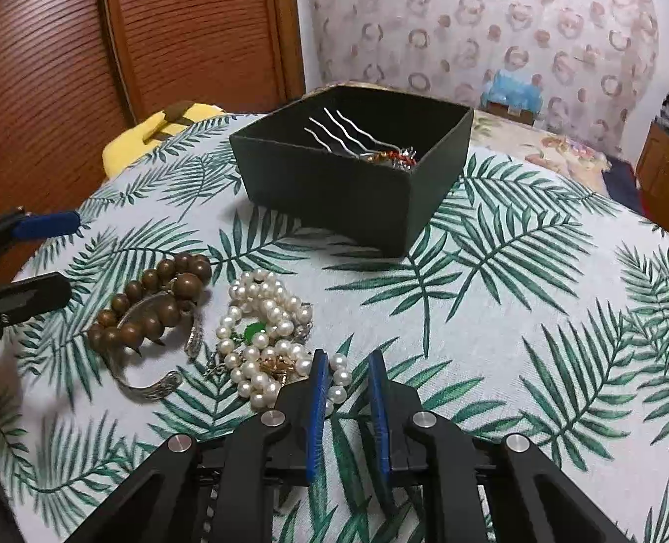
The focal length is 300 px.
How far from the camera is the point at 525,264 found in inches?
6.18

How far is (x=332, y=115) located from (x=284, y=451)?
0.849 feet

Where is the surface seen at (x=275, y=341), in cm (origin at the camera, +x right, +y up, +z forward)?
(-2.7, -3.1, 13.3)

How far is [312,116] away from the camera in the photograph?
23.2 cm

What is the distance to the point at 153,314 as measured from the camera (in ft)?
0.444

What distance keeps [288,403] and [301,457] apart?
0.024 metres

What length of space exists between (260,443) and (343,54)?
7.711ft

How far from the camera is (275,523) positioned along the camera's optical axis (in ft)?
0.282

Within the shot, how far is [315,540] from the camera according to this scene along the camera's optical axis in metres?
0.080

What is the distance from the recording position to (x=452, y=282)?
0.154 meters

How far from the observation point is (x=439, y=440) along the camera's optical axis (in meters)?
0.066

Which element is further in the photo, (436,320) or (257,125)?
(257,125)

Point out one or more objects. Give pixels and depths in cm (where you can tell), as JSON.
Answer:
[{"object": "green bead", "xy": [253, 332], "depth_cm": 14.0}, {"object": "brown wooden bead bracelet", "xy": [152, 298]}, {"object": "black box", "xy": [350, 190], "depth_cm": 15.4}, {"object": "red bracelet", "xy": [392, 155]}, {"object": "silver bangle", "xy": [152, 387]}]

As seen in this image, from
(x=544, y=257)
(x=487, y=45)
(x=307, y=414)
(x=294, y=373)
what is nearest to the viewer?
(x=307, y=414)

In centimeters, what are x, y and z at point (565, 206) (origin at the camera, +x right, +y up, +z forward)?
(18.7, 5.6, 19.2)

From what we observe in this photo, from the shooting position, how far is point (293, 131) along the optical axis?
0.225 metres

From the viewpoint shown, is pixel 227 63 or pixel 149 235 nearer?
pixel 149 235

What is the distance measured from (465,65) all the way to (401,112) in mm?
1878
